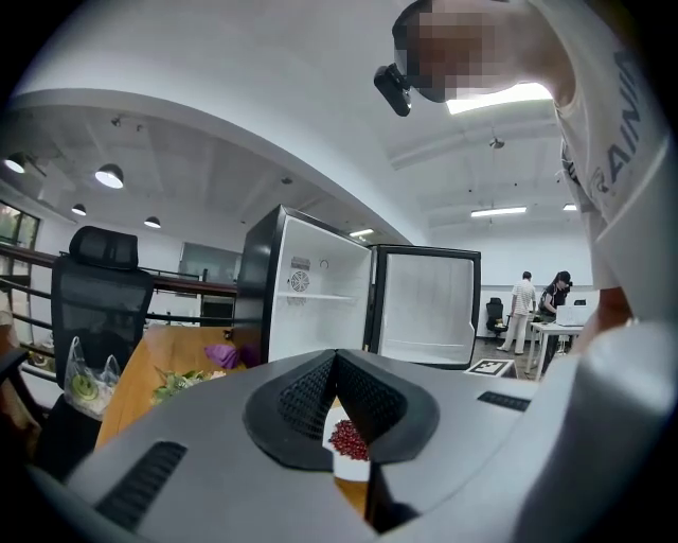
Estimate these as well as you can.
<question>What's the range from the camera to pixel <361, 308>? In feet, please. Just the number.</question>
<answer>2.0</answer>
<question>Say the depth of pixel <236, 161>. In feet, please. Just the number.</question>
<answer>7.1</answer>
<question>Tell me the distance between the camera and pixel <377, 211>. In feet, please. Just the number.</question>
<answer>7.2</answer>
<question>At what distance from the camera does pixel <456, 192> appear? In feet, please. Just the number.</question>
<answer>9.7</answer>
<question>What is the true 3D distance from pixel <194, 273> to pixel <239, 158>? In feet, please. Just the number.</question>
<answer>10.9</answer>
<question>Looking at this photo, what's the depth of pixel <203, 203>? In feet, please. Just the number.</question>
<answer>10.5</answer>
<question>Give me the range from the camera to pixel <239, 158>. In feet, please. Just the number.</question>
<answer>6.9</answer>
<question>Length of the straight line joining pixel <236, 161> and pixel <361, 308>? In feet, please. Just the number.</question>
<answer>10.2</answer>
